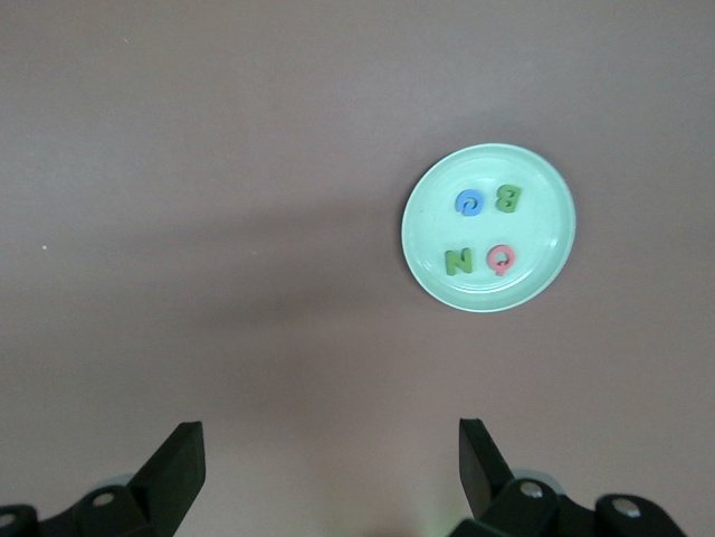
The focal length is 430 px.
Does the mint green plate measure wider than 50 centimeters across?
no
